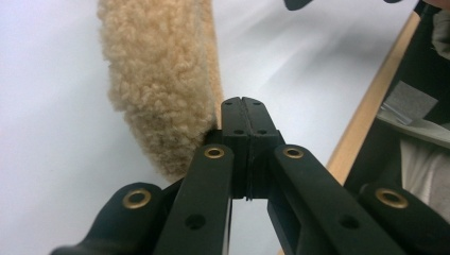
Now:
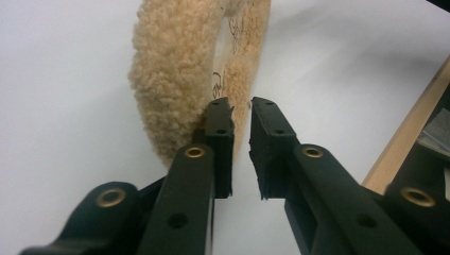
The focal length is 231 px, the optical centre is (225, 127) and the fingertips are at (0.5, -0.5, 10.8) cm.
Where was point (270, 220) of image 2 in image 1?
[251, 220]
